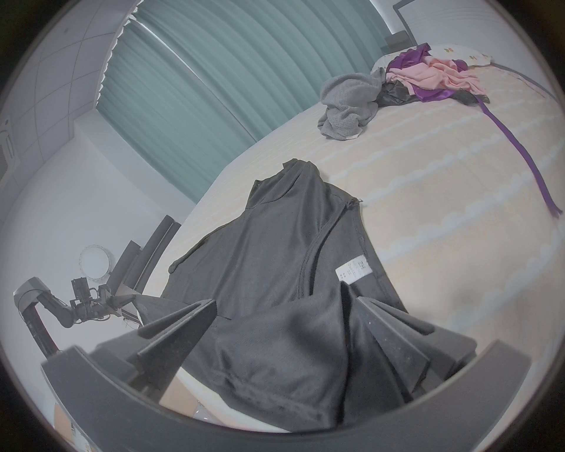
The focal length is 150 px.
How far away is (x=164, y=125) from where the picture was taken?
1.483 meters

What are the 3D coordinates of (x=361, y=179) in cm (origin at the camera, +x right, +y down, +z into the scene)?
(11.3, -6.6, 19.8)

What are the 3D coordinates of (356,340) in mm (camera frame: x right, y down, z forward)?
(56, 85, 90)

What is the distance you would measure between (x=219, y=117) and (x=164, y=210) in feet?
5.382

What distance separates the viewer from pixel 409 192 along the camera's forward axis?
13.9 cm

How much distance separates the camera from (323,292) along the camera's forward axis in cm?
12.5

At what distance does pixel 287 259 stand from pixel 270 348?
100 millimetres

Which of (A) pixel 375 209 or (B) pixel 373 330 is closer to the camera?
(B) pixel 373 330

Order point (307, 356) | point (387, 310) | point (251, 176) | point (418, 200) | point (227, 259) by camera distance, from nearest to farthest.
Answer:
point (387, 310) < point (307, 356) < point (418, 200) < point (227, 259) < point (251, 176)

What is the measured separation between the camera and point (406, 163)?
16.2cm

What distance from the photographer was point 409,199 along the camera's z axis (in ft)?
0.444

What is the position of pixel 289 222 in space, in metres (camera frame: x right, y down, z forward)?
(0.011, -0.006, 0.227)

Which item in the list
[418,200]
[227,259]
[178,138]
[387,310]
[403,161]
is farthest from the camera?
[178,138]

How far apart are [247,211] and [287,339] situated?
27.2 centimetres

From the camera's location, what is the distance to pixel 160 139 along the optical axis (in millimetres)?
1588

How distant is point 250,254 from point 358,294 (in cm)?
16.8

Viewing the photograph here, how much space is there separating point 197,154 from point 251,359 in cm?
233.2

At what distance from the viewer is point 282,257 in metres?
0.193

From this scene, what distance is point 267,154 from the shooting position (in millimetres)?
649

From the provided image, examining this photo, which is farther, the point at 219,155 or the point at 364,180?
the point at 219,155

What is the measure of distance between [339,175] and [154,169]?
2886 mm

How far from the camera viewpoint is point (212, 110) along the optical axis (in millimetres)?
1341

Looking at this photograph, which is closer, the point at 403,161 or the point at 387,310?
the point at 387,310
